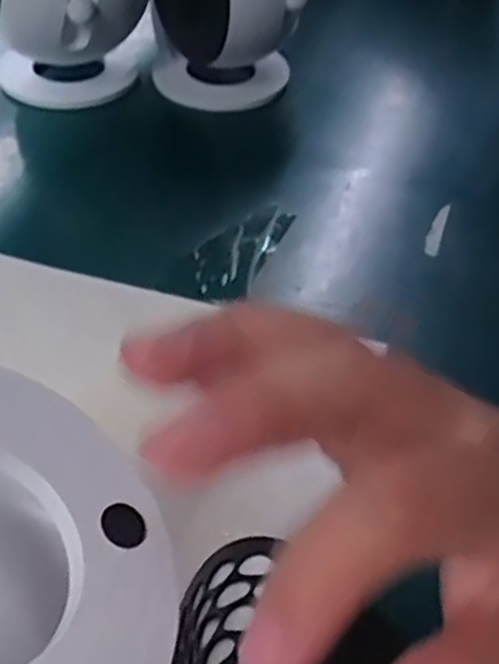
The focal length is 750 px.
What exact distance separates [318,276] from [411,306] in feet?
0.17

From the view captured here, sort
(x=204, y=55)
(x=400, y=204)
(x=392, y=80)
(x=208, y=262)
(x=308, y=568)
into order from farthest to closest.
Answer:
(x=392, y=80) > (x=204, y=55) > (x=400, y=204) > (x=208, y=262) > (x=308, y=568)

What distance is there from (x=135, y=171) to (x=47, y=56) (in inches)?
3.36

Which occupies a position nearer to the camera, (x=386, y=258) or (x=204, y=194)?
(x=386, y=258)

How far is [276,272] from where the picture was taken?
39.0 cm

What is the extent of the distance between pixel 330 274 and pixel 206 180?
0.14 m

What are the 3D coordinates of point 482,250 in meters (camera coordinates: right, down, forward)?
(0.127, -0.044, 0.409)

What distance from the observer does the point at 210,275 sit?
0.38 m

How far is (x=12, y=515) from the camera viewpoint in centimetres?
16.9

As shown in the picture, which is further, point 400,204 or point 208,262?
point 400,204

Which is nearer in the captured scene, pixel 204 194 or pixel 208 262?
pixel 208 262

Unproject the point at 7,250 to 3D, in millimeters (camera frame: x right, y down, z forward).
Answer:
(-125, -42, 396)

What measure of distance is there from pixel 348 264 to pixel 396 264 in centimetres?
2.7

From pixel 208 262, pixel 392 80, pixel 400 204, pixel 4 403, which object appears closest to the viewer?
pixel 4 403

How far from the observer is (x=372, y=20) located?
62.2 centimetres

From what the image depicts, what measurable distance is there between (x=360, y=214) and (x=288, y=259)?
0.186ft

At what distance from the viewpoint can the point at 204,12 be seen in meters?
0.45

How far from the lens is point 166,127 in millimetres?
500

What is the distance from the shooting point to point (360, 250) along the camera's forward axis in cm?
40.2

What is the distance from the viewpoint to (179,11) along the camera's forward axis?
1.550 ft

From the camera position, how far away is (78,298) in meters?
0.37

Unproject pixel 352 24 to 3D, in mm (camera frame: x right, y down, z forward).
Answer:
(84, -249, 618)

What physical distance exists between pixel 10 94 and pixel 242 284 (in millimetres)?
228
